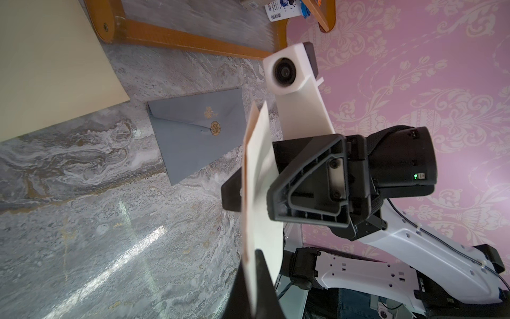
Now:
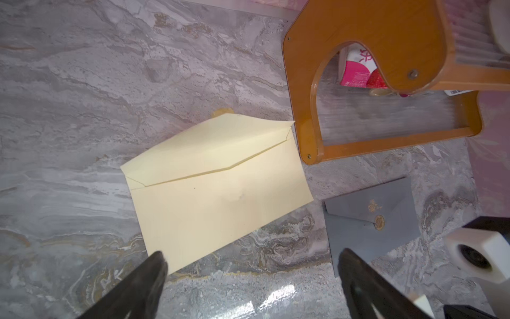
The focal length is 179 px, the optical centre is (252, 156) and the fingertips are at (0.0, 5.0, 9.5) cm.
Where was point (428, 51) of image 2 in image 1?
out of view
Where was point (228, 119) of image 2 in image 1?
out of view
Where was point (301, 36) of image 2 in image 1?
out of view
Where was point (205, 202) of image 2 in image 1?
out of view
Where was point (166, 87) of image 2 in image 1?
out of view
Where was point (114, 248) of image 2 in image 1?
out of view
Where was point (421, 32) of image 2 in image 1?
out of view
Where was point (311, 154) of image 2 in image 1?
[108, 22]
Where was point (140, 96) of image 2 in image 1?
out of view
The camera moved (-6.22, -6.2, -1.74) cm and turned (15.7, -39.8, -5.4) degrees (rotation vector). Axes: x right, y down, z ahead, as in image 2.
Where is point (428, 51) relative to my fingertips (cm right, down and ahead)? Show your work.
Match in image 1: out of view, so can't triangulate
Depth ≈ 12.4 cm
Right of the camera ≈ 12.2 cm
Down from the camera ≈ -6.8 cm
Offset = (right, down, depth) − fingertips = (12.2, -6.8, 12.4) − (0.0, 5.0, 9.5) = (12.2, -11.8, 2.9) cm
Would closing now pinch that exact spot? no
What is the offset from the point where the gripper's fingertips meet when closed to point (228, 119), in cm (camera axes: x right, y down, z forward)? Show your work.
Match in image 1: out of view, so can't triangulate
Depth ≈ 19.2 cm
Right of the camera ≈ -2.6 cm
Down from the camera ≈ -3.7 cm
Offset = (right, down, depth) − fingertips = (-2.6, -3.7, 19.2) − (0.0, 5.0, 9.5) = (-2.6, -8.7, 9.7) cm
Would closing now pinch that exact spot? no
